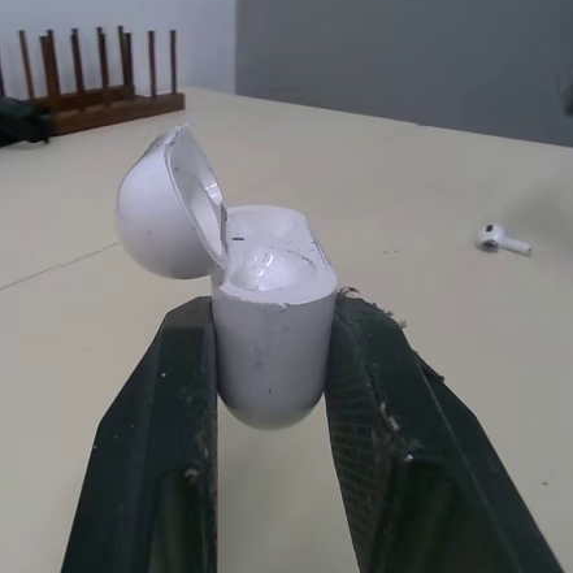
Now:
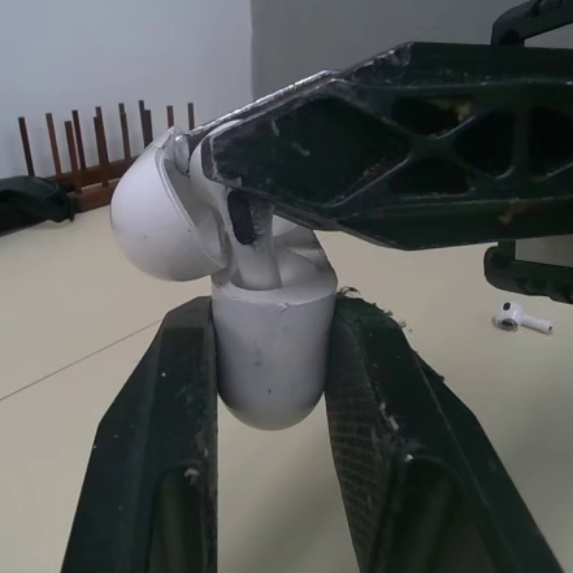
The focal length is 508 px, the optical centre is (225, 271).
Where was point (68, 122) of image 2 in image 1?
[42, 43]
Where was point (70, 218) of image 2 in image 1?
[45, 141]
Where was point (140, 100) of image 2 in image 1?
[119, 26]
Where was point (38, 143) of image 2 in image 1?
[9, 62]
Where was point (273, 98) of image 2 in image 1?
moved
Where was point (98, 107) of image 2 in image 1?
[74, 29]
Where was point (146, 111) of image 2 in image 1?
[125, 35]
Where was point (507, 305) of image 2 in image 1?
[490, 228]
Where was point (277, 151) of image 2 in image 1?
moved
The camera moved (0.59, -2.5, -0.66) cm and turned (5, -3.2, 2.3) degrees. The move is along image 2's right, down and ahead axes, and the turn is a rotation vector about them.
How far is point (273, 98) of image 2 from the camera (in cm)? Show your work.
Match in image 1: it moved, so can't triangulate
Depth ≈ 6.5 cm
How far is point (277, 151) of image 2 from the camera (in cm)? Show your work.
Match in image 1: it moved, so can't triangulate
Depth ≈ 6.4 cm
